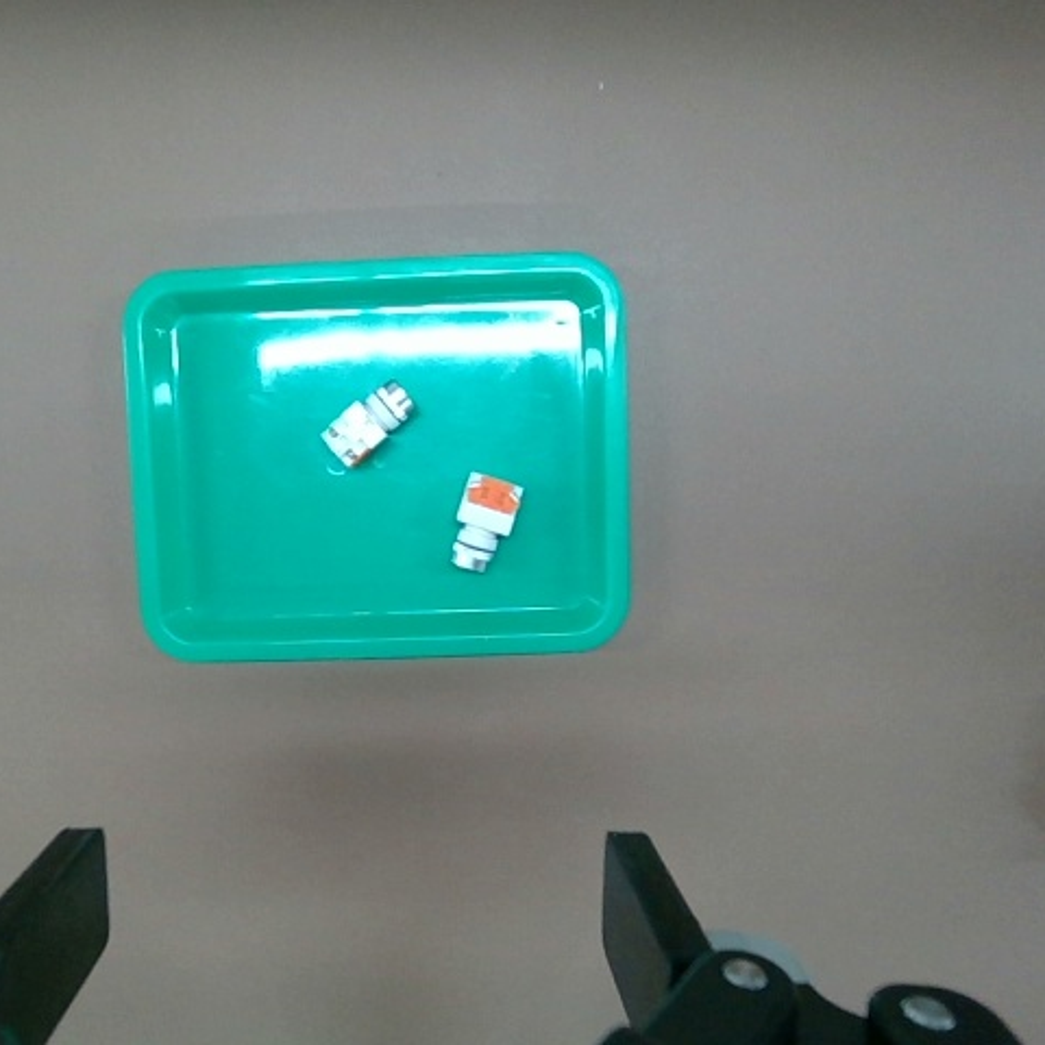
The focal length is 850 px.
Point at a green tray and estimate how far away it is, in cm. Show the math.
Position in the image: (281, 554)
Opposite edges: (133, 467), (625, 450)
Span in pixels = sqrt((625 - 133)^2 + (467 - 450)^2) = 492 px
Physical span ≈ 32.9 cm
Depth = focal length * physical span / span in pixels = 850 * 32.9 / 492 = 56.8 cm
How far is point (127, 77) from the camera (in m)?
0.575
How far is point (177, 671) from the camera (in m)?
0.610
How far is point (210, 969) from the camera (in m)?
0.629
